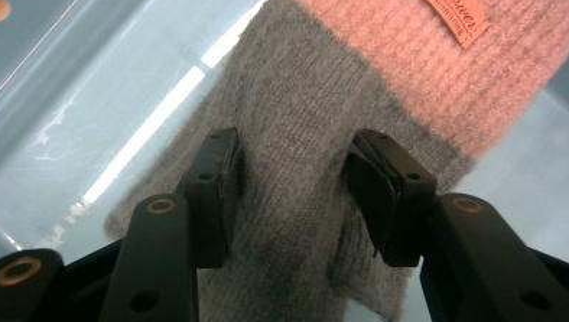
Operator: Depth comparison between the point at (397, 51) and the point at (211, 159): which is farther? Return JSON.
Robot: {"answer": "point at (397, 51)"}
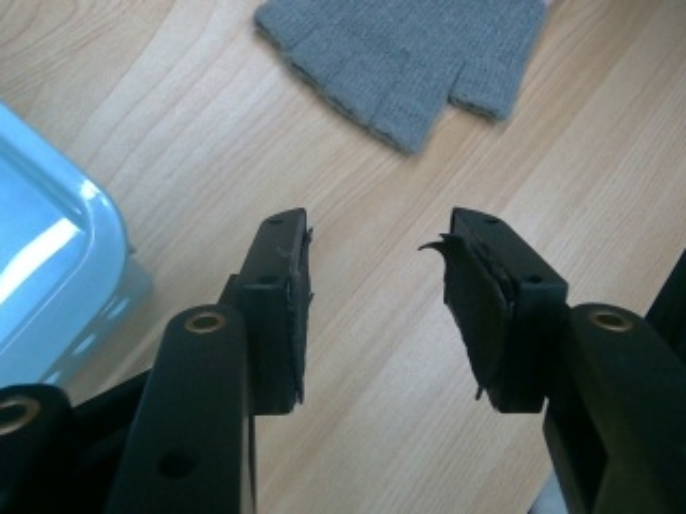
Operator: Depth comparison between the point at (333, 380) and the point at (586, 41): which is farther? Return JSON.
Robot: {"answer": "point at (586, 41)"}
